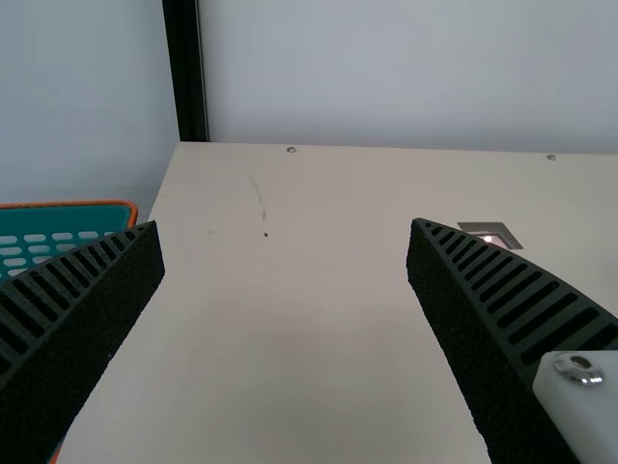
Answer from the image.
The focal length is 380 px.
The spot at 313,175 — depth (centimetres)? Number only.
51.6
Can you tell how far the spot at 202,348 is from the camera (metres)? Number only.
0.293
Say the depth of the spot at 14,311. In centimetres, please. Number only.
8.2
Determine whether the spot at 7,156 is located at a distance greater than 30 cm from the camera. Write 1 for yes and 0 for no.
1
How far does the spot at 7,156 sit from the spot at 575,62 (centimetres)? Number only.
91.1
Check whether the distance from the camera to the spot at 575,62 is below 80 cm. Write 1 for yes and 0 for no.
1
